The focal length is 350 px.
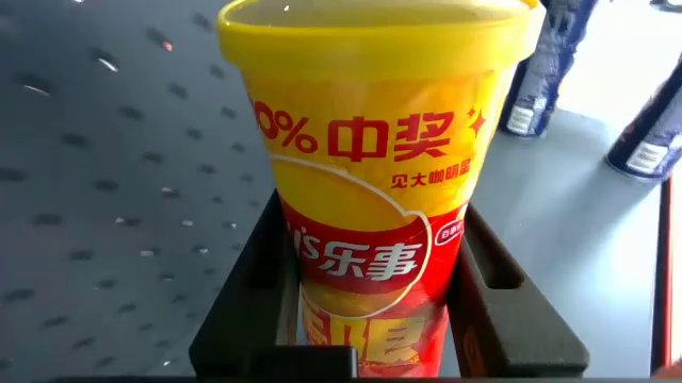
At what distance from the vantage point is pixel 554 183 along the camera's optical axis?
1.359 feet

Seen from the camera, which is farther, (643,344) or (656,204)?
(656,204)

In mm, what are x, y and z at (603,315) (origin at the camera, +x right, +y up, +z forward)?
(220, -96, 289)

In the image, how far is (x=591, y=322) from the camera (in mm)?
285

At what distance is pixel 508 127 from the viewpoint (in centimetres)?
47.6

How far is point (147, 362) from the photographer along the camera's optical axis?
0.248m

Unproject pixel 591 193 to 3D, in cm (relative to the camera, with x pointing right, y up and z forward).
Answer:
(29.0, 0.8, 39.8)

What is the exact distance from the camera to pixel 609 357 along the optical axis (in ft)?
0.866

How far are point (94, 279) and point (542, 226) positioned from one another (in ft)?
1.283

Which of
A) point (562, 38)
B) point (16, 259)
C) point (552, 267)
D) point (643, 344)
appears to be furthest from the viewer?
point (562, 38)

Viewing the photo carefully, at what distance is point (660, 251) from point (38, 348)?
493 mm

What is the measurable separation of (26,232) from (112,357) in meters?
0.110

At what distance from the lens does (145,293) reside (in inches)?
8.74

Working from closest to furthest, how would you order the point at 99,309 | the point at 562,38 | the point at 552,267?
the point at 99,309 < the point at 552,267 < the point at 562,38

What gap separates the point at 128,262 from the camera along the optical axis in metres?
0.204

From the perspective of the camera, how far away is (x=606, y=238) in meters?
0.348

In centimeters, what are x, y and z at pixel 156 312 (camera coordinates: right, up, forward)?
(-12.2, -7.5, 23.4)

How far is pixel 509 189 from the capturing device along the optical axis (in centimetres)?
41.1

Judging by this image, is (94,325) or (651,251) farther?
(651,251)

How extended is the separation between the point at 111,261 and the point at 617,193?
0.490m

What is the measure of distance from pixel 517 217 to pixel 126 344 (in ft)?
1.221

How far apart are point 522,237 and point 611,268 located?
0.254 feet
